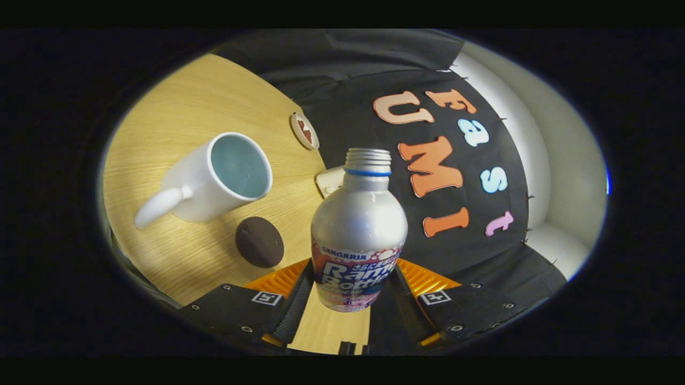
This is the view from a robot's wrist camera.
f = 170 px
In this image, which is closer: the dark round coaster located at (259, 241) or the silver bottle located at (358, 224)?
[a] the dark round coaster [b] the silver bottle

[b] the silver bottle

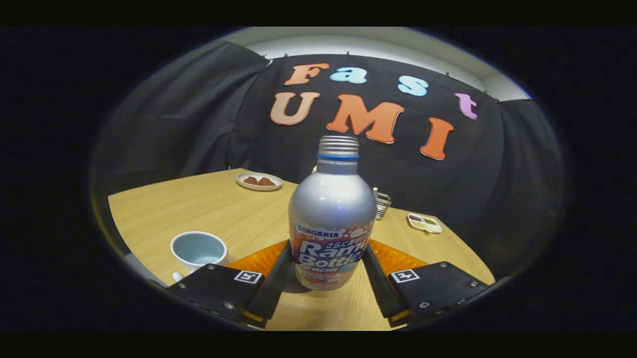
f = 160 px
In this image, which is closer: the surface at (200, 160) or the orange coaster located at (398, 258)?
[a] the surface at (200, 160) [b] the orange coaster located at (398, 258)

[b] the orange coaster located at (398, 258)

